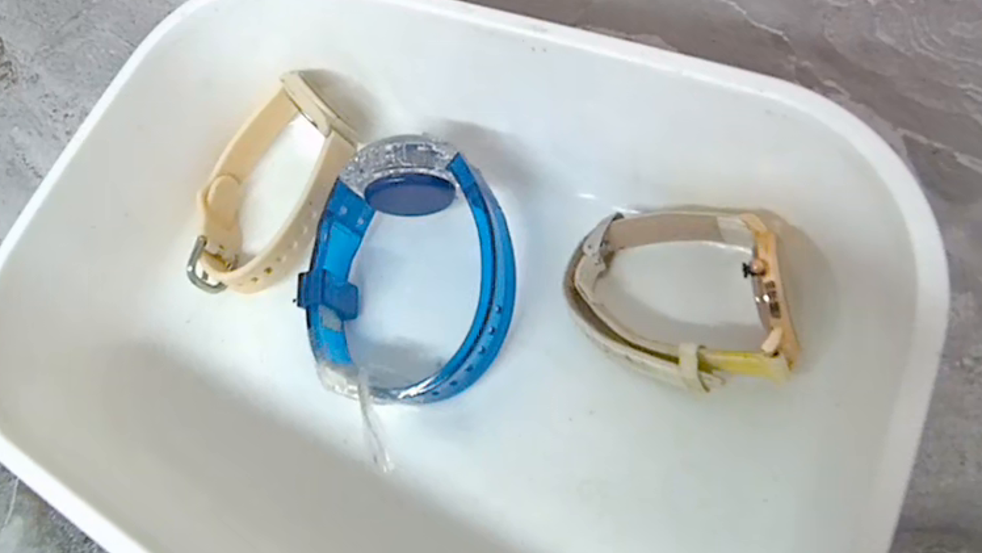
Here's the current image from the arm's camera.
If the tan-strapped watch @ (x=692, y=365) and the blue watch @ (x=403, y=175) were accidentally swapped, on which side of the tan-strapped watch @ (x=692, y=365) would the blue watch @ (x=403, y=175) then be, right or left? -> right
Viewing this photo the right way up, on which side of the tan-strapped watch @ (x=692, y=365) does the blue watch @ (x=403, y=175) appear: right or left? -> left
